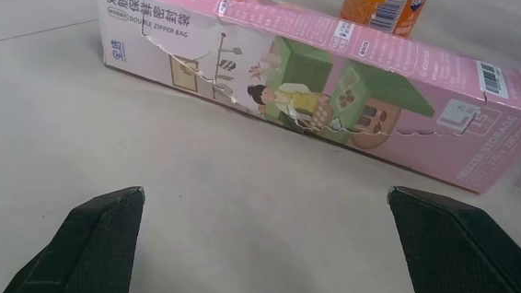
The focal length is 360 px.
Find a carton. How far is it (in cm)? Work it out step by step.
Position in the image: (435, 111)
Edge pixels: (292, 129), (325, 15)
Size in pixels = sqrt((325 - 292)**2 + (129 - 15)**2) = 119 px
Physical size ~ 6.6 cm
Distance from the camera = focal length * physical size / size in pixels = 360 * 6.6 / 119 = 20.0 cm
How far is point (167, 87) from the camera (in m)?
0.241
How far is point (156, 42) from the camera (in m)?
0.213
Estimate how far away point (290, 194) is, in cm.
19.6
